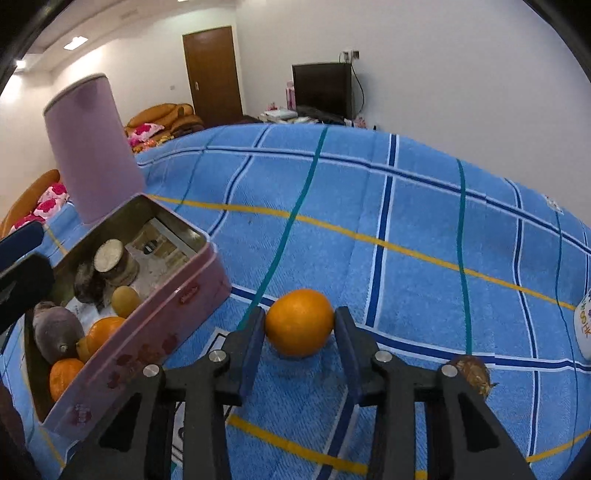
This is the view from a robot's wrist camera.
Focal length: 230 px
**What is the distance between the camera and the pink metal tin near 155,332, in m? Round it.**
0.11 m

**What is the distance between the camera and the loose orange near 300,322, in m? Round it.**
0.11 m

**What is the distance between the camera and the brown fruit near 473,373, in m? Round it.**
0.08 m

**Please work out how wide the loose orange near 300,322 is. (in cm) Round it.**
4 cm

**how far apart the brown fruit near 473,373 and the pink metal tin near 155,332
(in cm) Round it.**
18 cm

